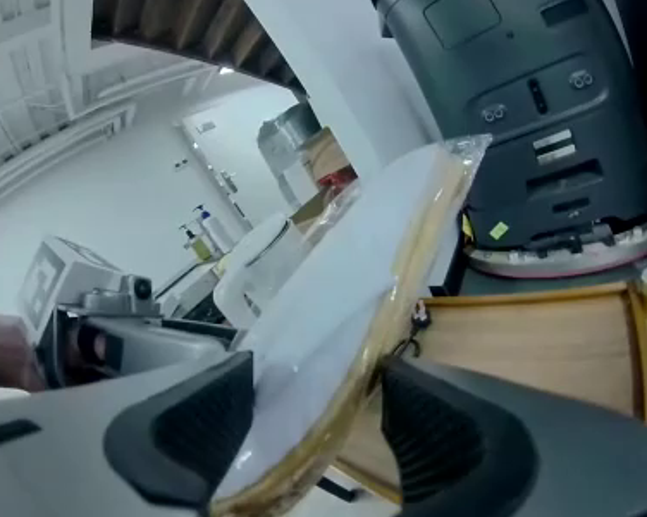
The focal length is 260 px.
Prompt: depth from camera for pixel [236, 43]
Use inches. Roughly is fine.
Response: 72 inches

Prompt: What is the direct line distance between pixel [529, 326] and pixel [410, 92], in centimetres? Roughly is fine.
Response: 96 centimetres

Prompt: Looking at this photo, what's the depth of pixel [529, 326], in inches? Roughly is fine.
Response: 11 inches

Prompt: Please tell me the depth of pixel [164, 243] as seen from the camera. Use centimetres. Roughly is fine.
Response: 278 centimetres

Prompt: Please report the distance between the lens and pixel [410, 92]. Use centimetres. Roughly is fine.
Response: 88 centimetres

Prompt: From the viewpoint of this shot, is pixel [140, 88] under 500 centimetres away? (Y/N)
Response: Y

